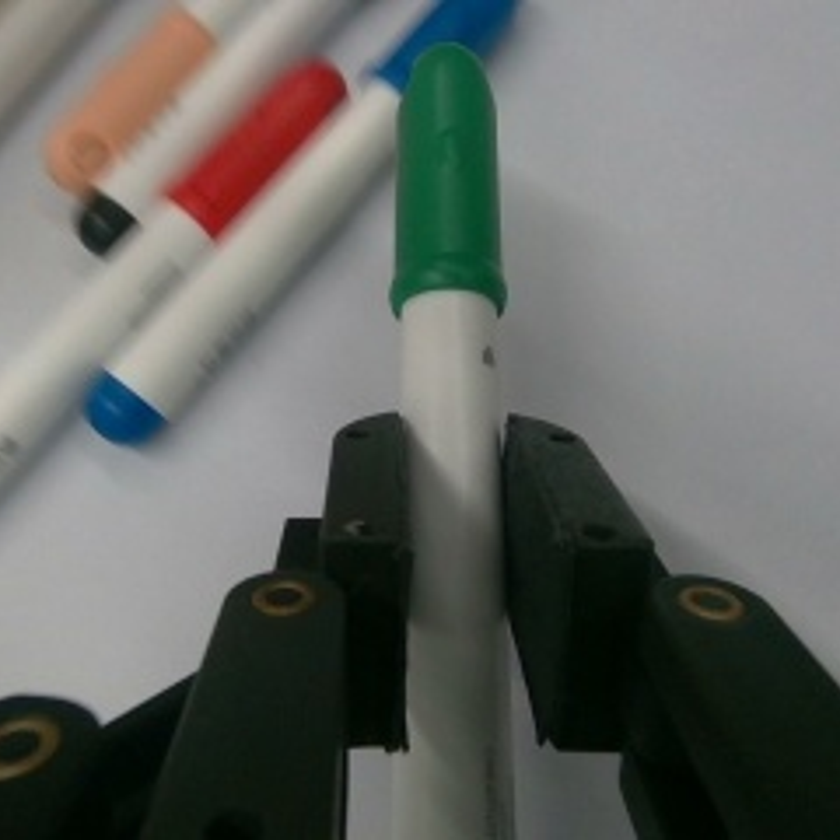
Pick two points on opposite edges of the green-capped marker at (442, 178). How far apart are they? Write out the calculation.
Actual span ≈ 1.6 cm
Edges: (397, 178), (495, 178)
Apparent span = 495 - 397 = 98 px
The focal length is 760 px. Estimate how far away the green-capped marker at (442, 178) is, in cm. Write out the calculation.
Depth = focal length × actual span / apparent span = 760 × 1.6 / 98 = 12.4 cm
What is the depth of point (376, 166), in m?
0.16
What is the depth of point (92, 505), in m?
0.15
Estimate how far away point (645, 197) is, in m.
0.16
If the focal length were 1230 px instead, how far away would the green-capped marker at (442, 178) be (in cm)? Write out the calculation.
Depth = focal length × actual span / apparent span = 1230 × 1.6 / 98 = 20.1 cm
